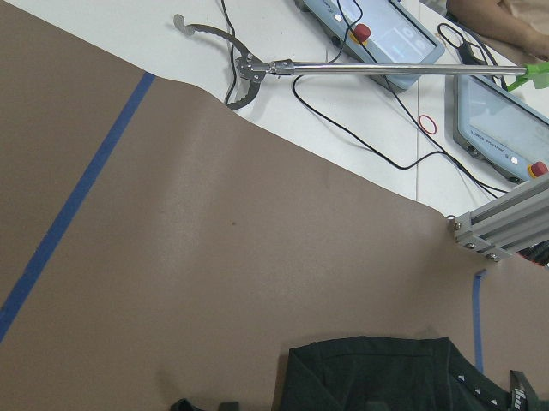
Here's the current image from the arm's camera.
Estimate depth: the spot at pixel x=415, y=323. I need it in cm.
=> roughly 38.2 cm
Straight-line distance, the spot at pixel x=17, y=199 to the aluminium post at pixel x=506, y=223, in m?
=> roughly 0.437 m
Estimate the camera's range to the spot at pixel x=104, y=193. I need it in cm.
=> roughly 30.7 cm
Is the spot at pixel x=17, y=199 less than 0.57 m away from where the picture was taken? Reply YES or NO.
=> YES
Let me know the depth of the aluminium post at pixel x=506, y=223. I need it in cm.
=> roughly 40.7 cm
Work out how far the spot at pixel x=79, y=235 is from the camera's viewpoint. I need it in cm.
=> roughly 28.6 cm
